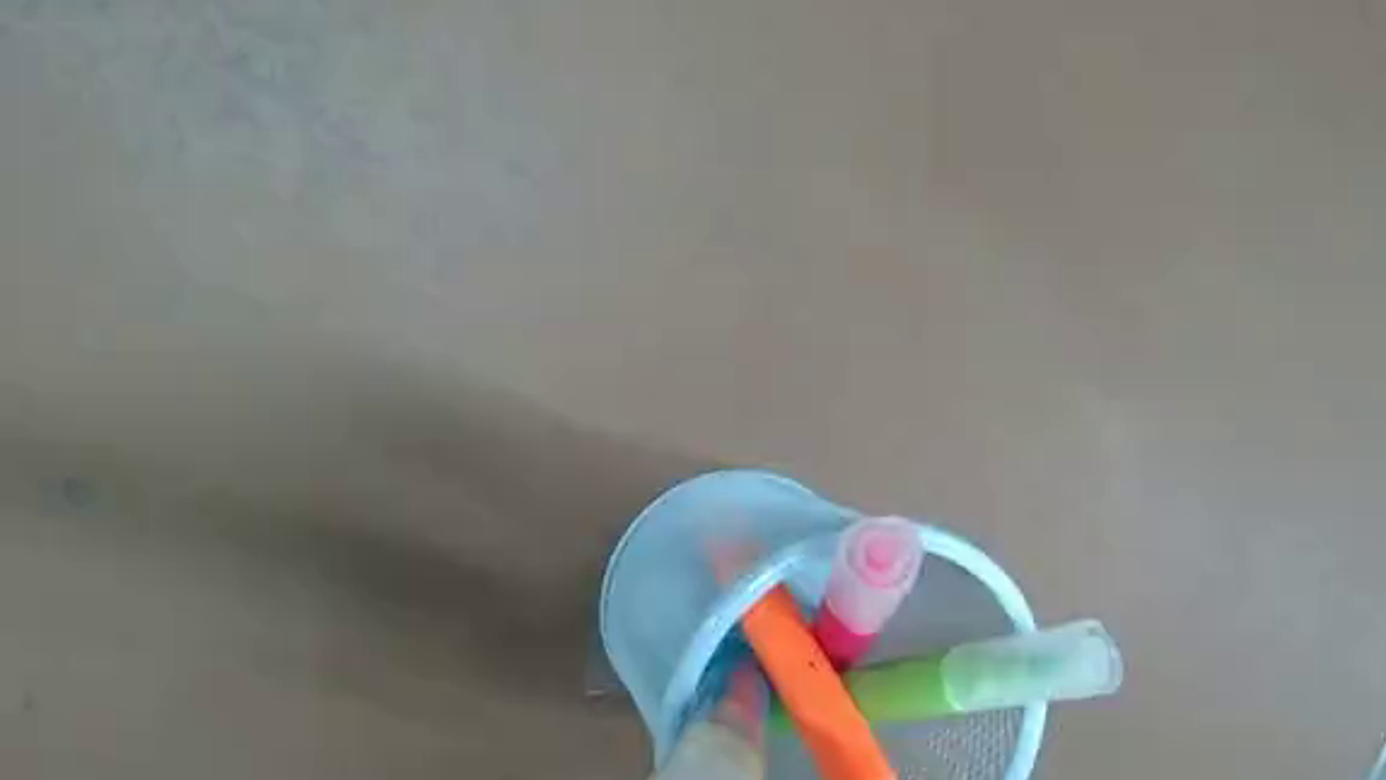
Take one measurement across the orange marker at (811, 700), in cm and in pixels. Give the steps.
True span ≈ 1.4 cm
Edges: (788, 713), (841, 684)
Span in the image = √((841 − 788)² + (713 − 684)²) = 60 px
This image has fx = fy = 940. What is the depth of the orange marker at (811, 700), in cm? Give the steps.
Depth = focal length × true span ÷ span in the image = 940 × 1.4 ÷ 60 = 21.9 cm
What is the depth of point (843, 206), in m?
0.266
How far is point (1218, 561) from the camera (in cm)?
34.5
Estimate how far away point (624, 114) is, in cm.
24.1
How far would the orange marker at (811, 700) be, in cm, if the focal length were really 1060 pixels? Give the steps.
Depth = focal length × true span ÷ span in the image = 1060 × 1.4 ÷ 60 = 24.7 cm
